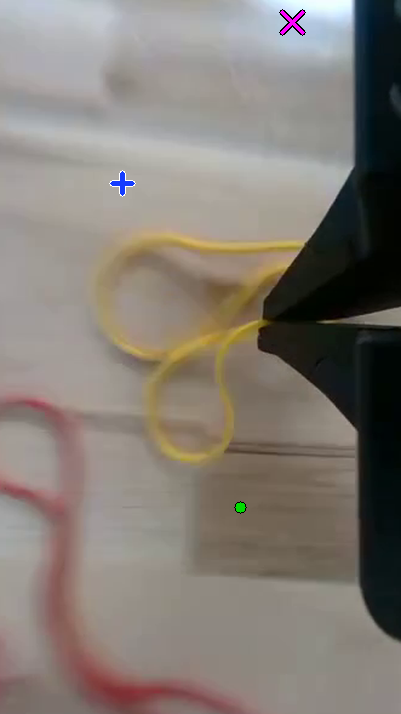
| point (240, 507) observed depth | 11.7 cm |
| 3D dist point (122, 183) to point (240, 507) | 10.5 cm |
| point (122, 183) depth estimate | 12.1 cm |
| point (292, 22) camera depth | 12.7 cm |
